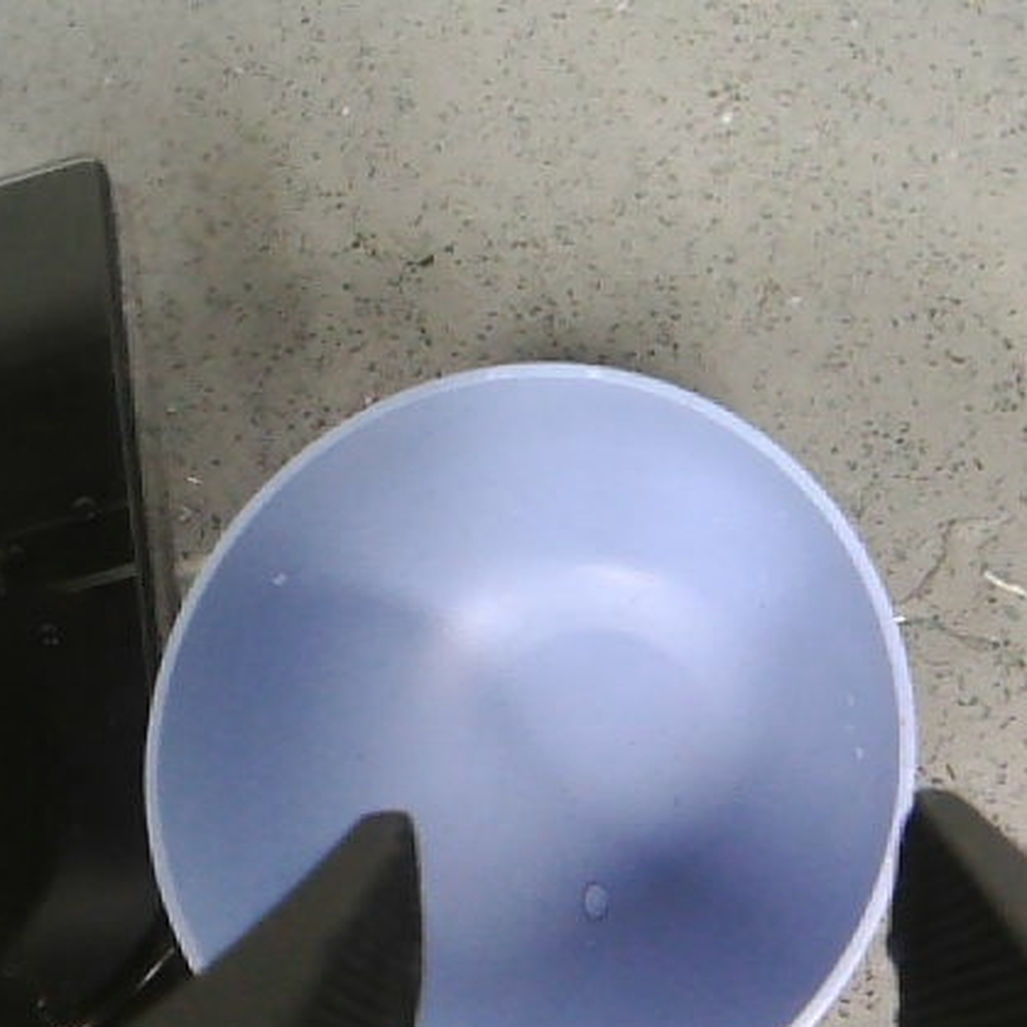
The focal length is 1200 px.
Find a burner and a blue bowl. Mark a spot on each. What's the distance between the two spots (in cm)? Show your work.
Burner: at (8, 552), depth ≈ 33.6 cm
Blue bowl: at (542, 611), depth ≈ 30.7 cm
Gap across the image ≈ 15.2 cm
Depth gap = 33.6 - 30.7 = 2.9 cm
Distance = √(gap across the image² + depth gap²) = √(15.2² + 2.9²) = 15.5 cm
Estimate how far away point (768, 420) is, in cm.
31.6
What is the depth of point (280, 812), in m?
0.27
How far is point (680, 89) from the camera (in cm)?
34.9
